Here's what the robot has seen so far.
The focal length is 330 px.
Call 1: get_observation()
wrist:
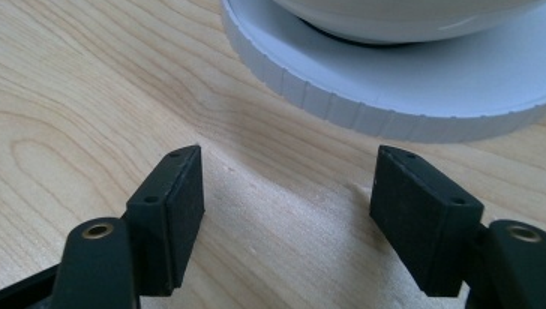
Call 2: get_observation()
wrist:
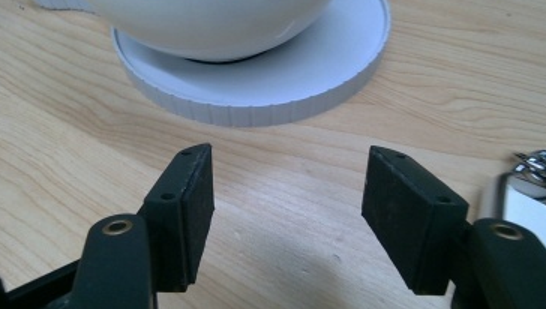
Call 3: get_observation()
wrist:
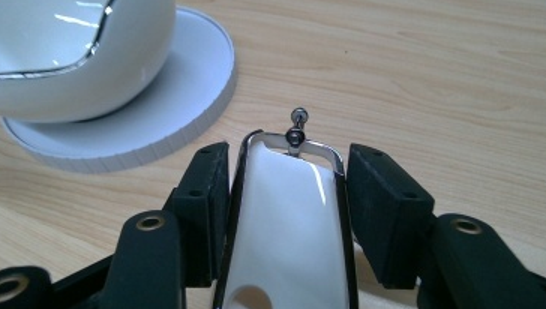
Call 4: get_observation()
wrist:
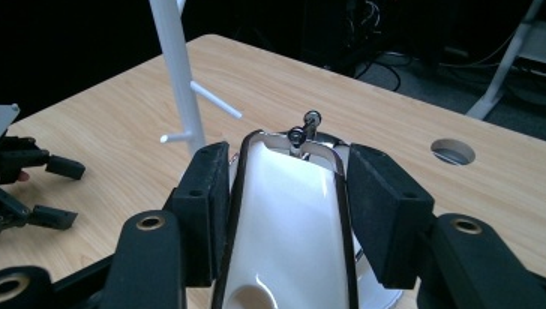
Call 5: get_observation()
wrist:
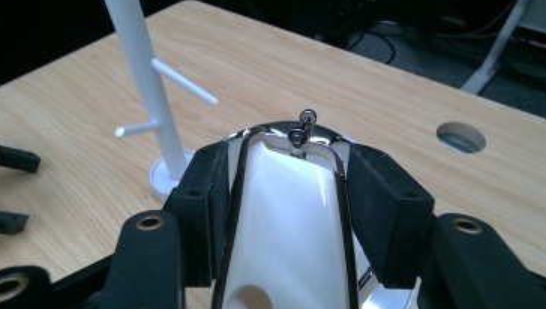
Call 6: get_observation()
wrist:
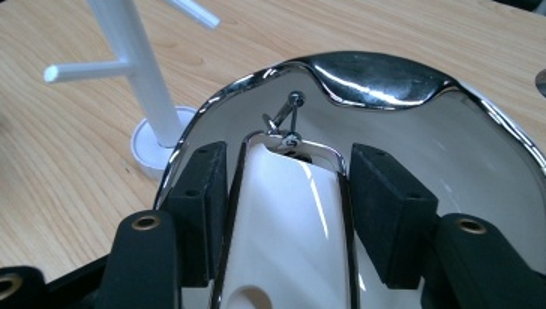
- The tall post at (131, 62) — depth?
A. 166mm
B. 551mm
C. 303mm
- A
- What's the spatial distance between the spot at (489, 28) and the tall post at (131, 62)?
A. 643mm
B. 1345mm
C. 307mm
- C
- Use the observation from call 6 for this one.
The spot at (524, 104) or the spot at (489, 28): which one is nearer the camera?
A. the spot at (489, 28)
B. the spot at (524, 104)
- B
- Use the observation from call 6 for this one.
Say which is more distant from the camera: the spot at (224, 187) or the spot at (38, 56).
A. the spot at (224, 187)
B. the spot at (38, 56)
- B
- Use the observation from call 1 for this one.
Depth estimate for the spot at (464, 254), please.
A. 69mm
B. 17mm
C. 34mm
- A
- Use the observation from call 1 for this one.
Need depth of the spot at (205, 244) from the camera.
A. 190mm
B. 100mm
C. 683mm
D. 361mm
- B
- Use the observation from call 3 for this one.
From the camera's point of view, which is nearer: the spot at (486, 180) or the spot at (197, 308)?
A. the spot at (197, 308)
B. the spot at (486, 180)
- A
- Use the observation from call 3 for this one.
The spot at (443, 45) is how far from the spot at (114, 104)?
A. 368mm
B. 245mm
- B
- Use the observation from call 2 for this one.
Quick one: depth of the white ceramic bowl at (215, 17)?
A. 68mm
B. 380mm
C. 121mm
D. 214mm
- C
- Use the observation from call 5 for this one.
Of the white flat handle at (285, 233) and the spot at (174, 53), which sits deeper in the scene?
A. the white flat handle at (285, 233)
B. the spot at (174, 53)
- B
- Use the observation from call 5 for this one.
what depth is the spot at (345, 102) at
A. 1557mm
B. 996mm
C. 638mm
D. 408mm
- D
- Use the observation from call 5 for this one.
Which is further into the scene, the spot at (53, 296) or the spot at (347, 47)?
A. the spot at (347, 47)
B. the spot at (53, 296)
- A
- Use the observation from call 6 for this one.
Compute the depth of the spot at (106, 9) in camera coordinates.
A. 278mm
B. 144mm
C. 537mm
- B
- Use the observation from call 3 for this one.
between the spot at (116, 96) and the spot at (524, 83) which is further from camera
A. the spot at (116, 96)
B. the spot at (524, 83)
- B
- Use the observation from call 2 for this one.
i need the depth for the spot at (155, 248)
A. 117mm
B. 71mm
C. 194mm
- B
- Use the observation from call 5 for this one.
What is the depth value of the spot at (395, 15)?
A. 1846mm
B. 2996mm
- A
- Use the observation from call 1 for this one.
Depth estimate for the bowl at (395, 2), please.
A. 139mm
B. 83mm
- B
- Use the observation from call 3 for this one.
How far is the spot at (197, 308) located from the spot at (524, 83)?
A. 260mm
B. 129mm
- A
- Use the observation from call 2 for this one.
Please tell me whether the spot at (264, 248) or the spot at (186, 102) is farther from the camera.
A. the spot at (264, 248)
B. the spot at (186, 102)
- B
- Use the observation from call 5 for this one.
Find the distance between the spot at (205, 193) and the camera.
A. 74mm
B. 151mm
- A
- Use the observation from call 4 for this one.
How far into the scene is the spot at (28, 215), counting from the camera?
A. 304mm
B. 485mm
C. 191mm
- A
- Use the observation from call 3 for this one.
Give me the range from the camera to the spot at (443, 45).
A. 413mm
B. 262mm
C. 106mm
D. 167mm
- B
